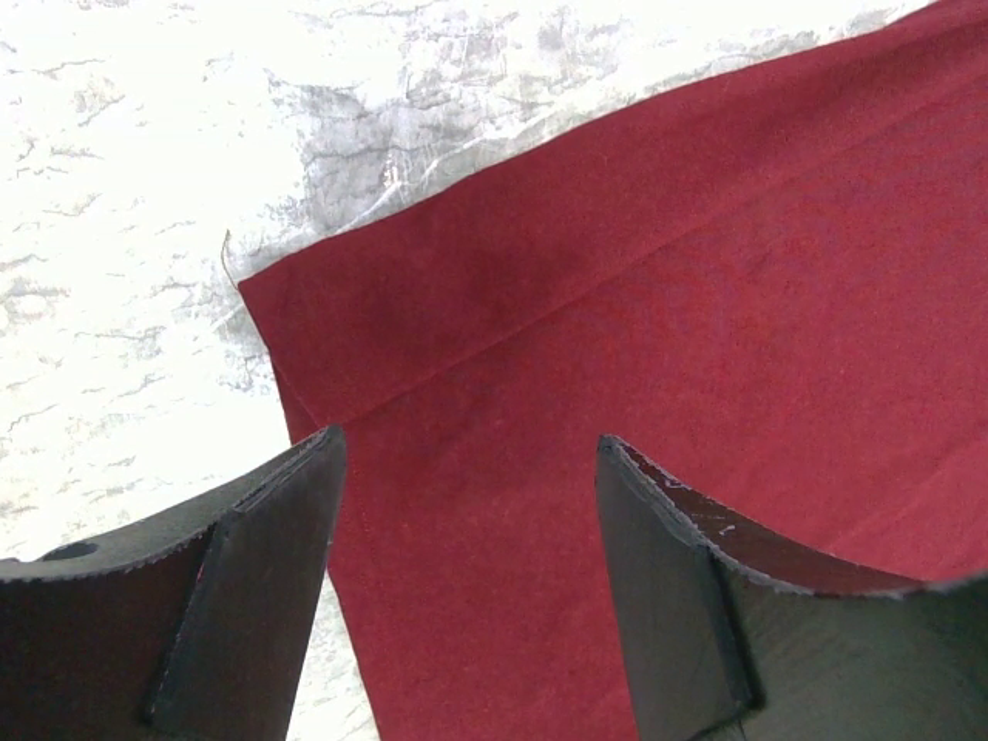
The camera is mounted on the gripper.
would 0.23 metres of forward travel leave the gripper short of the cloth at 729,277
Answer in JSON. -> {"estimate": false}
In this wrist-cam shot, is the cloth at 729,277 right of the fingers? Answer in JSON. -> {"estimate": true}
